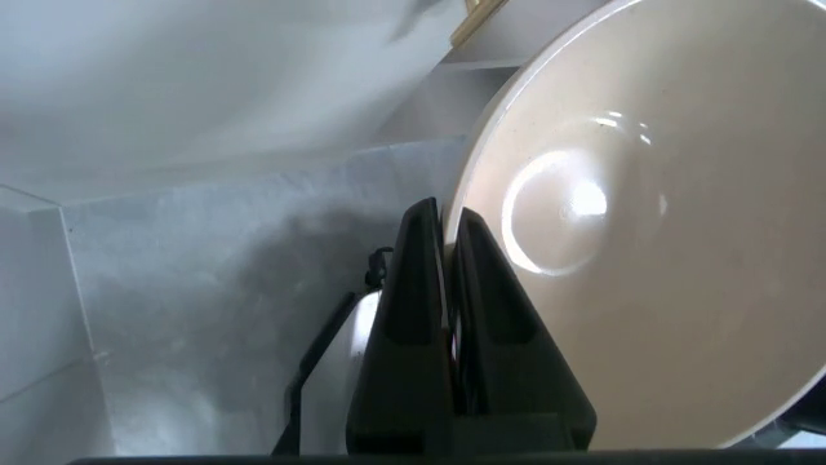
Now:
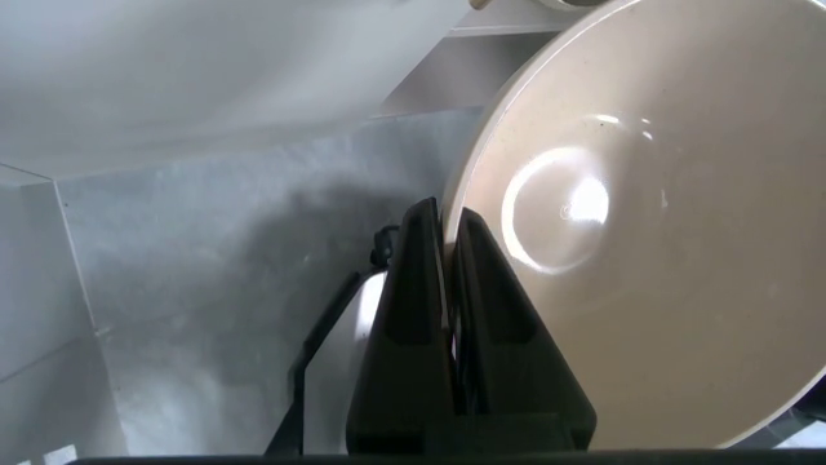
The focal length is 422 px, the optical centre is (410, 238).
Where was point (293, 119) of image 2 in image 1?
[292, 146]
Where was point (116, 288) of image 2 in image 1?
[116, 312]
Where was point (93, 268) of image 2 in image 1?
[94, 291]
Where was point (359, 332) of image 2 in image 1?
[354, 350]
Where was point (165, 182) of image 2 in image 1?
[167, 208]
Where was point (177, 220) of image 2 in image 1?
[177, 244]
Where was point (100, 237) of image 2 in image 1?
[101, 261]
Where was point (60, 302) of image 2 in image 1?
[61, 325]
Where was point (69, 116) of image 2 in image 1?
[86, 143]
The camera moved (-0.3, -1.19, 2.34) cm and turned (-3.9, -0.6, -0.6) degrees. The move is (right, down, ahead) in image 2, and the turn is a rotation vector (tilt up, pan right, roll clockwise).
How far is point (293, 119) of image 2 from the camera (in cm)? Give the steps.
Match in image 1: (292, 146)
Lens distortion: small
Without the rotation = (292, 146) rotated by (3.9, 0.6, 0.6) degrees = (296, 114)
Parallax in y = 114 − 119 = -5 px, too small to triangulate
Depth by eye ≈ 47.5 cm
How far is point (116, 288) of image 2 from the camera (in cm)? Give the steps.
Match in image 1: (116, 312)
Lens distortion: small
Without the rotation = (116, 312) rotated by (3.9, 0.6, 0.6) degrees = (125, 279)
Parallax in x = 125 − 116 = 9 px, too small to triangulate
Depth by eye ≈ 64.3 cm
